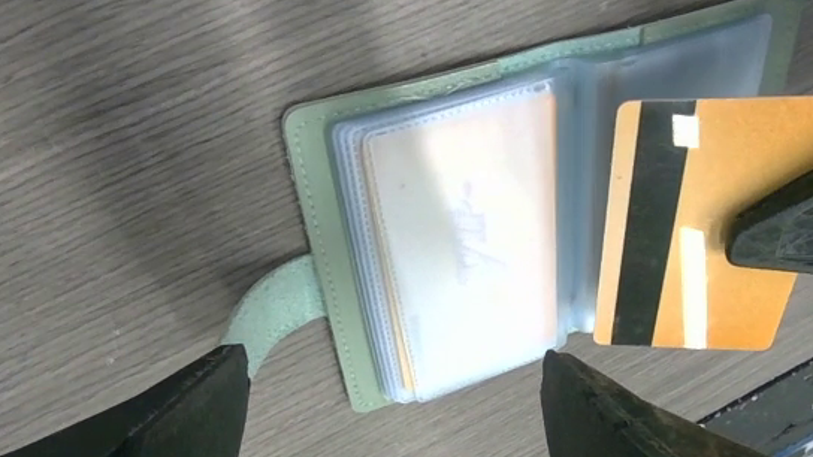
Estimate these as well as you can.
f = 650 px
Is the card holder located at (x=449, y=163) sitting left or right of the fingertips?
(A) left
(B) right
B
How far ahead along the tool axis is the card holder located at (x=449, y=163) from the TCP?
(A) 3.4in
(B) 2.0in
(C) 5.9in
B
